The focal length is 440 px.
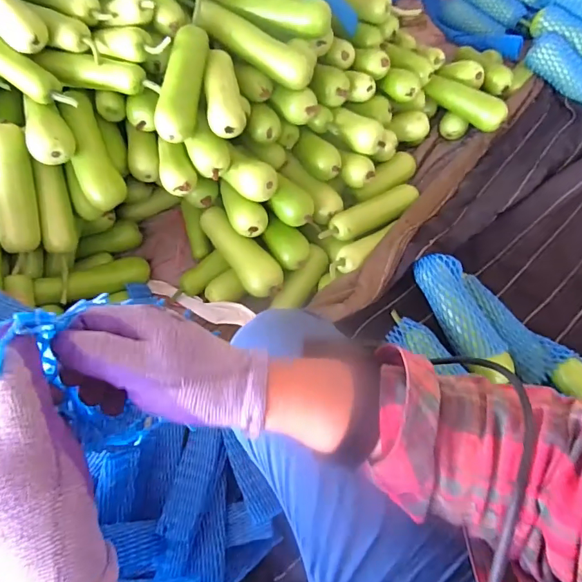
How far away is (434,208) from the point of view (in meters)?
0.907

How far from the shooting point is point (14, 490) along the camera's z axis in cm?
22.0

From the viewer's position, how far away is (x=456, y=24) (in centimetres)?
120.6

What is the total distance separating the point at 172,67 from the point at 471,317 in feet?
2.252

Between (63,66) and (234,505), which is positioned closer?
(234,505)

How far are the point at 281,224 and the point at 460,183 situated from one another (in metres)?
0.423

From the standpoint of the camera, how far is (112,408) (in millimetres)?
303

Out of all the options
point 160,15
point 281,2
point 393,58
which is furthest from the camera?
point 393,58

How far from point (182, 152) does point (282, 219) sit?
0.739 ft

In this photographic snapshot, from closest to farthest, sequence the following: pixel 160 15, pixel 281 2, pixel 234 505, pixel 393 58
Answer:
pixel 234 505, pixel 160 15, pixel 281 2, pixel 393 58

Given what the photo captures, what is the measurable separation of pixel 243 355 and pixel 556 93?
116.6 centimetres

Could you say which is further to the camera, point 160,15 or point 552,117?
point 552,117

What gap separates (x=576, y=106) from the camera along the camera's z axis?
1039 millimetres

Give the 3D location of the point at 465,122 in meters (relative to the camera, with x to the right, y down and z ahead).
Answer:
(0.415, -0.402, 1.021)

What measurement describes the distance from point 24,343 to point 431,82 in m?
1.050

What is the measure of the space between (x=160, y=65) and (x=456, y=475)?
2.831 ft

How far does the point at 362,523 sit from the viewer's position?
40.4cm

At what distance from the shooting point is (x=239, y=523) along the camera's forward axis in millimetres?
690

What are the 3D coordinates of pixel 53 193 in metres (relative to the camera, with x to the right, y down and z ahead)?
(-0.434, -0.180, 0.803)

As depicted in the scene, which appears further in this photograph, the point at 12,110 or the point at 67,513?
the point at 12,110

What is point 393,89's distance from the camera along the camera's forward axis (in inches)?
37.33

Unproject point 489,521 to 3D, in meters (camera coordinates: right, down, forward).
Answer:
(0.116, 0.134, 0.268)

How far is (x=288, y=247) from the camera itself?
84.5cm
